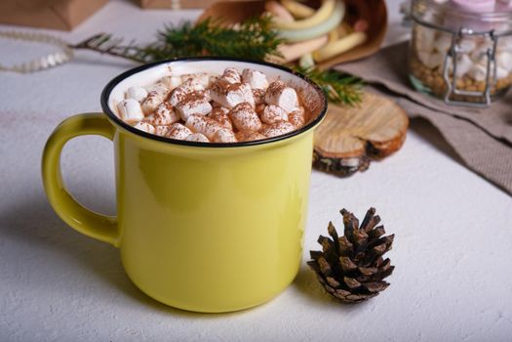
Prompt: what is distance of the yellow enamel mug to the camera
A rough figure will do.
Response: 42 cm

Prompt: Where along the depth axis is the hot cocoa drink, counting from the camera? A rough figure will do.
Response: 45 cm

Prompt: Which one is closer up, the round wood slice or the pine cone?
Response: the pine cone

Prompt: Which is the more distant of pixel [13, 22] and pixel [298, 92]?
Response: pixel [13, 22]

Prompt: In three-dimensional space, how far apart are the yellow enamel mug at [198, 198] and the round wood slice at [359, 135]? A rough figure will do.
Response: 18 cm

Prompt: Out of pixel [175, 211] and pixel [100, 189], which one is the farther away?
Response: pixel [100, 189]

